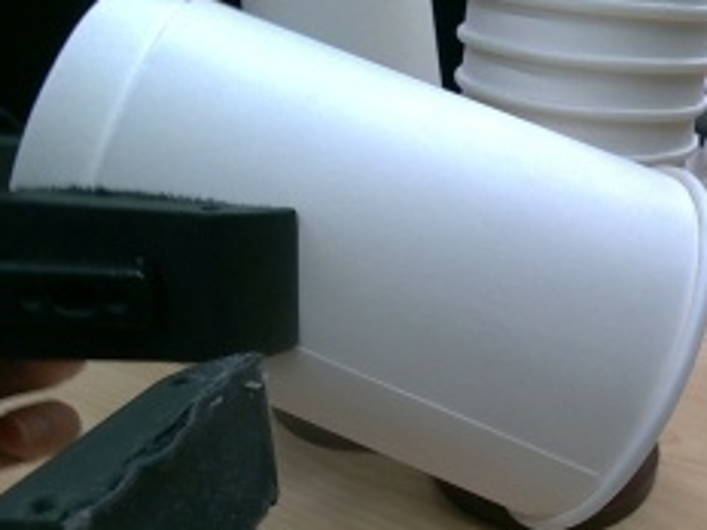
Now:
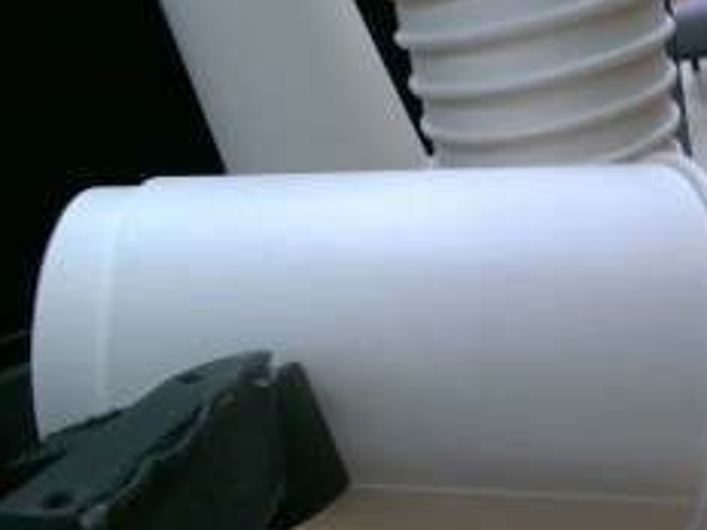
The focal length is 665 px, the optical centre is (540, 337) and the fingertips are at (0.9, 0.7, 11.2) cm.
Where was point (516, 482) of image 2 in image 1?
[459, 399]
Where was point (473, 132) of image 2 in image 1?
[505, 91]
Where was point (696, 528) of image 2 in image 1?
[593, 506]
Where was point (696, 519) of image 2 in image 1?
[596, 493]
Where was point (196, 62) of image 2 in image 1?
out of view
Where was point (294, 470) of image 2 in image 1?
[255, 310]
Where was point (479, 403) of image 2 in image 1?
[450, 308]
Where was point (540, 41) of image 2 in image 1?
[596, 25]
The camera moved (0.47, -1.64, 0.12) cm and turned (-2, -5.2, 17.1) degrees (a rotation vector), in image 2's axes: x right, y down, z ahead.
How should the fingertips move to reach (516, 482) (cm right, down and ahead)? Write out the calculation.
Match in image 1: (459, 399)
Lens distortion: small
Without the rotation = (459, 399) rotated by (2, 5.2, -17.1) degrees = (537, 388)
Parallax in y = 388 - 482 = -94 px
Pixels from centre = 388 - 337 = 51 px
Depth = (focal length * move down - pixels from centre * move ahead) / parallax = (665 * (-1.64) - 51 * 0.12) / (-94) = (-1090.6 - 6.12) / (-94) = -1096.72 / (-94) = 11.7 cm
Right of the camera = (x - centre x) * depth / focal length = (516 - 540) * 11.7 / 665 = -0.4 cm
Down from the camera = (y - centre y) * depth / focal length = (482 - 337) * 11.7 / 665 = 2.6 cm
Offset = (right, down, depth) - fingertips = (-0.4, 2.6, 11.7) - (0.9, 0.7, 11.2) = (-1.3, 1.9, 0.5) cm
Is that point where the fingertips would close? no
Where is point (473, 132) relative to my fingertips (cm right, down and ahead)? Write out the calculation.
Match in image 1: (505, 91)
Lens distortion: small
Without the rotation = (505, 91) rotated by (2, 5.2, -17.1) degrees = (490, 79)
Parallax in y = 79 - 132 = -53 px
Pixels from centre = 79 - 337 = -258 px
Depth = (focal length * move down - pixels from centre * move ahead) / parallax = (665 * (-1.64) - (-258) * 0.12) / (-53) = (-1090.6 - (-30.96)) / (-53) = -1059.64 / (-53) = 20.0 cm
Right of the camera = (x - centre x) * depth / focal length = (473 - 540) * 20.0 / 665 = -2.0 cm
Down from the camera = (y - centre y) * depth / focal length = (132 - 337) * 20.0 / 665 = -6.2 cm
Offset = (right, down, depth) - fingertips = (-2.0, -6.2, 20.0) - (0.9, 0.7, 11.2) = (-2.9, -6.9, 8.8) cm
Is that point where the fingertips would close? no
